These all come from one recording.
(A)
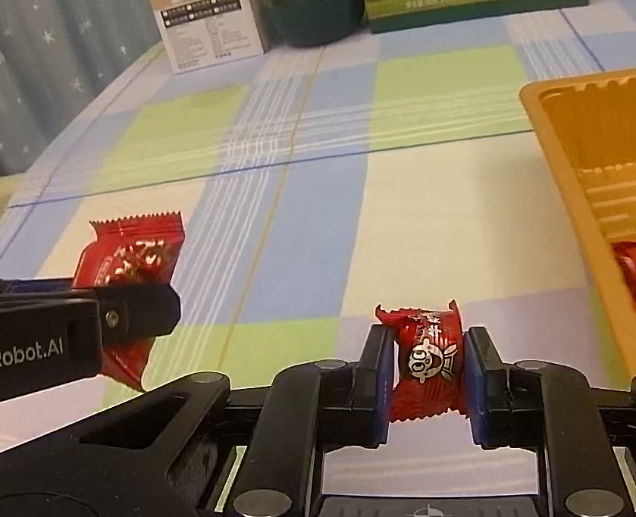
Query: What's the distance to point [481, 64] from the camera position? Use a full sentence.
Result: Seen from the camera, point [481, 64] lies at a depth of 524 mm.
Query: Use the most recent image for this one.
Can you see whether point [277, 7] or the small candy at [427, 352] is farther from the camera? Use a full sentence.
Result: Of point [277, 7] and the small candy at [427, 352], the camera is farther from point [277, 7].
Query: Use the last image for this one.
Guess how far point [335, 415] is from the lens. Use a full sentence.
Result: Measured from the camera, point [335, 415] is 92 mm away.
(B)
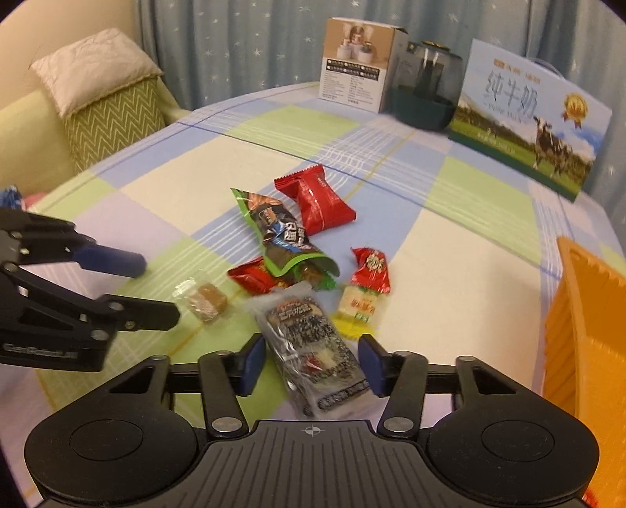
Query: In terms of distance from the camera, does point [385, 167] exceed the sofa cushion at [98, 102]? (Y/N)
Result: N
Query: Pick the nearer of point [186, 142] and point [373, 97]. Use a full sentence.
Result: The nearer to the camera, of point [186, 142] and point [373, 97], is point [186, 142].
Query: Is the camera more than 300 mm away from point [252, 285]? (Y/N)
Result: N
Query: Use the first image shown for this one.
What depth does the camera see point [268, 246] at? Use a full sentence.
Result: Judging by eye, point [268, 246] is 409 mm from the camera.
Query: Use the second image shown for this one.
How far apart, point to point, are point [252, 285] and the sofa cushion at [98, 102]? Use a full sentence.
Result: A straight line from point [252, 285] to the sofa cushion at [98, 102] would be 1052 mm long.
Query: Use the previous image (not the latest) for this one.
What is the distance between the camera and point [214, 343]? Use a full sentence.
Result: The photo places point [214, 343] at a depth of 354 mm.
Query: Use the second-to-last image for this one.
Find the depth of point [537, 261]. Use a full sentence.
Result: Measured from the camera, point [537, 261] is 325 mm away.
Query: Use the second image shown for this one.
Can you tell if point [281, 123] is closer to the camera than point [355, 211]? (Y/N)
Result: N
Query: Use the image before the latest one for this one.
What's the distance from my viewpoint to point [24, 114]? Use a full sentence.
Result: Relative to the camera, point [24, 114] sits at a depth of 1140 mm.
